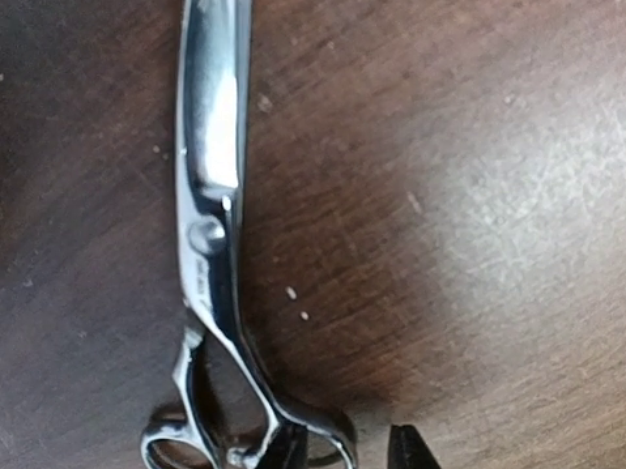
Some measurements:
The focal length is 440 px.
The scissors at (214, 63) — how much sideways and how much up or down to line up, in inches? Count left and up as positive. [+0.9, +3.2]
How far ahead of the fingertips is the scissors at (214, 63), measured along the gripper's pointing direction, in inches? 0.5
